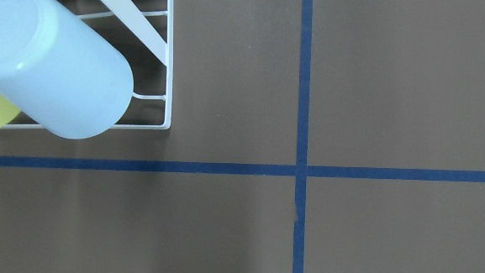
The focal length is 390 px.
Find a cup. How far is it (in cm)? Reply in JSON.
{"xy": [62, 73], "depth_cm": 21.9}
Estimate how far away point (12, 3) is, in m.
0.204
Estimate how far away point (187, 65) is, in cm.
36.0
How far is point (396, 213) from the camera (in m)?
0.344
